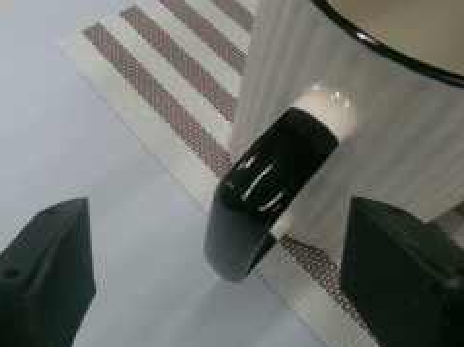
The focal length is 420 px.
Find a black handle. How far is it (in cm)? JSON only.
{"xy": [266, 195], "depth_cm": 8.5}
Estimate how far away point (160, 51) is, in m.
0.21
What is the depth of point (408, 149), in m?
0.10
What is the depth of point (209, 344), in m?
0.15
